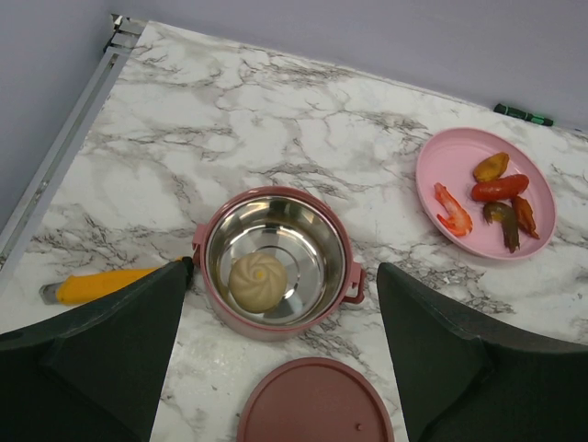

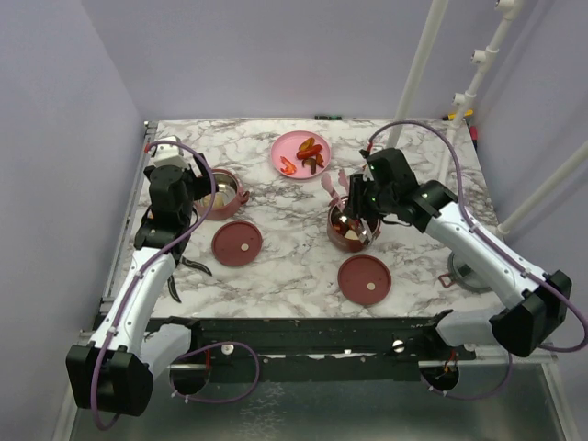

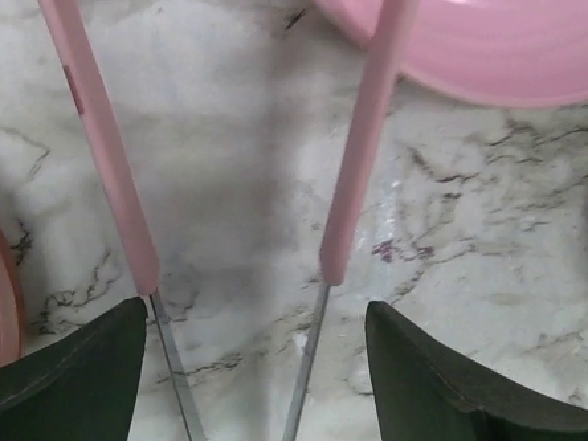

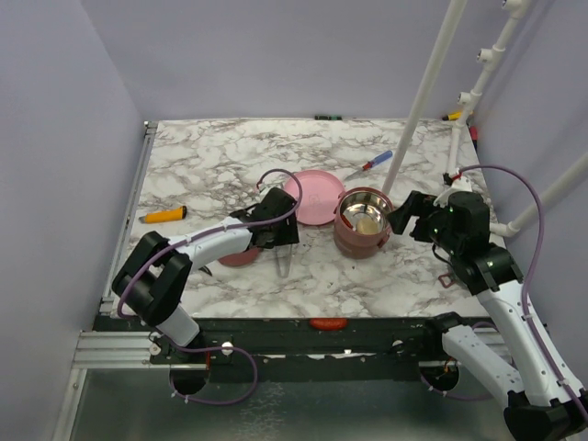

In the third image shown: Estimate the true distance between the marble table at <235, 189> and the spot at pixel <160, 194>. 2.4 cm
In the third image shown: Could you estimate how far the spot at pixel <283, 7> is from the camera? 16.0 cm
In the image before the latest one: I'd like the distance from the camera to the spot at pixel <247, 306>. 18.3 cm
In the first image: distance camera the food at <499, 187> 47.3 cm
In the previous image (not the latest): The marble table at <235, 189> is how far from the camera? 17.1 cm
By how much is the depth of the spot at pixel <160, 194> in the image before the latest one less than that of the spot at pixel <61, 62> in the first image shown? 28.4 cm
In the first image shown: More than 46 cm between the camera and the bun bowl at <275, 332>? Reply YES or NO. NO
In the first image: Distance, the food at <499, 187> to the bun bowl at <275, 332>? 35.7 cm
